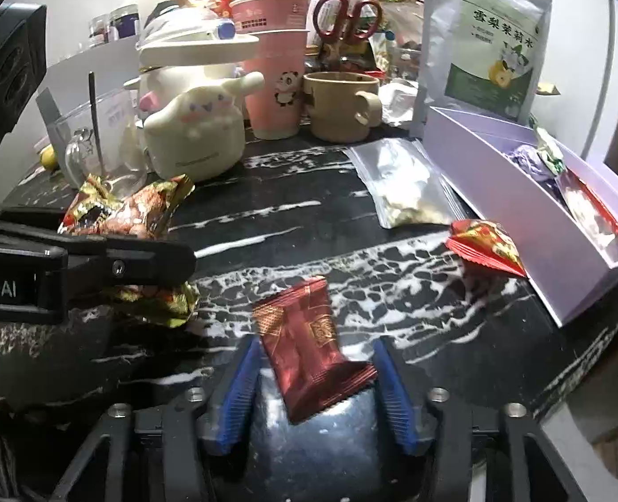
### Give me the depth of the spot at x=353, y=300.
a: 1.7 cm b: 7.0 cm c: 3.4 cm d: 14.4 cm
d: 14.4 cm

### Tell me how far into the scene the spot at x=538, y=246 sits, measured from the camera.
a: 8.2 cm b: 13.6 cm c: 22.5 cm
b: 13.6 cm

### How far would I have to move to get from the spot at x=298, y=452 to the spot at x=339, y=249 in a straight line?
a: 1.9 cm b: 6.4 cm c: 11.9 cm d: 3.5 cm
c: 11.9 cm

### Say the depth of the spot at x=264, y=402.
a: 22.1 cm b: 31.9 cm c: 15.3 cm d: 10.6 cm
d: 10.6 cm

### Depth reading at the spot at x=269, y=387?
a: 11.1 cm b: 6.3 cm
a: 11.1 cm

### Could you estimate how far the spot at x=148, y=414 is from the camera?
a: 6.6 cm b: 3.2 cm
a: 6.6 cm

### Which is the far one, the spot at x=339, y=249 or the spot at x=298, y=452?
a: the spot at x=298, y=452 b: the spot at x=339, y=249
b: the spot at x=339, y=249

